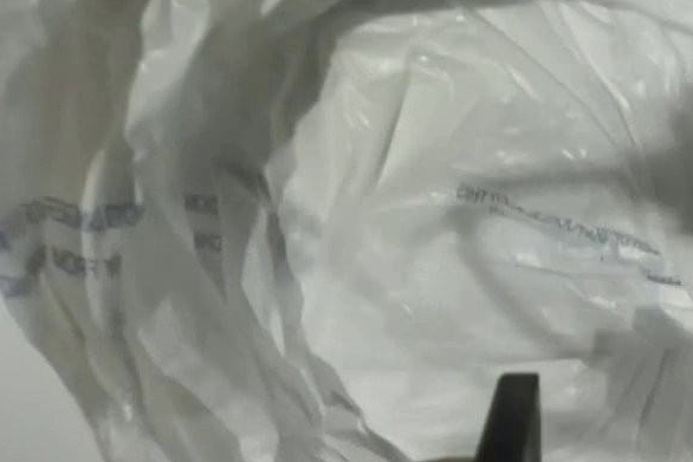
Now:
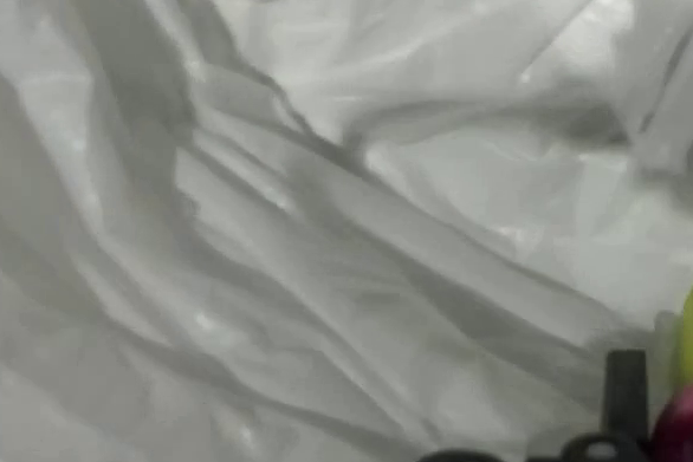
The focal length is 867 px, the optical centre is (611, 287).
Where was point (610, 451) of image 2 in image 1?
on the gripper
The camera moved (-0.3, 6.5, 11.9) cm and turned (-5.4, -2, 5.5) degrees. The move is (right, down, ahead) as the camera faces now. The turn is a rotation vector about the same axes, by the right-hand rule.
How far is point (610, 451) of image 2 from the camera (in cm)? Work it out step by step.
Same point in image 1: it moves with the camera, so can't triangulate
Depth by eye: about 12.4 cm
